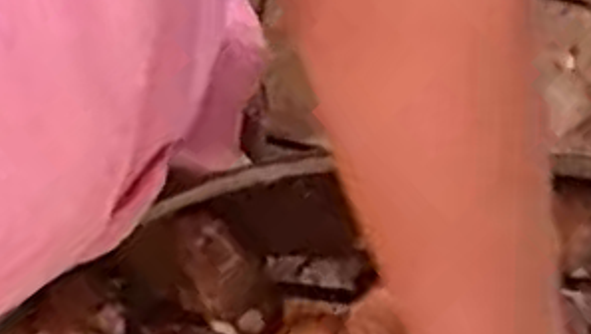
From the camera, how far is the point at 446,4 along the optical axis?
371 mm

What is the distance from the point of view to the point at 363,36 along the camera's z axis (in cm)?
39.5

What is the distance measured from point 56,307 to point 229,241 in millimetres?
86

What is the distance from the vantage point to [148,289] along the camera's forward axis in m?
0.544

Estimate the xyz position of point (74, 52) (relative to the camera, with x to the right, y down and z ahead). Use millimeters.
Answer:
(-61, -32, 315)

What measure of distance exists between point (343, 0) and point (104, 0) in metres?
0.108

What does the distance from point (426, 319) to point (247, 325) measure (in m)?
0.126

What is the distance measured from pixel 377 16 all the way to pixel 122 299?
212mm

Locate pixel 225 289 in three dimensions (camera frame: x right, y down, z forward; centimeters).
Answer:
(-3.2, 5.6, 52.1)

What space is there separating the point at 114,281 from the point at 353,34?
0.660 ft

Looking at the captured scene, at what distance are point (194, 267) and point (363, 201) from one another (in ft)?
0.420

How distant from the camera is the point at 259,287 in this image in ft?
1.712

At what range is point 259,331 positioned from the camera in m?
0.523

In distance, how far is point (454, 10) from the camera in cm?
37.0

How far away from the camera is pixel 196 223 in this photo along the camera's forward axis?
0.528 meters

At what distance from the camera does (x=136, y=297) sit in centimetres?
54.4

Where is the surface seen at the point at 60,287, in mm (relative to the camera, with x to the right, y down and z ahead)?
(-109, 56, 523)

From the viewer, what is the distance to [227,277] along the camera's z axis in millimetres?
522
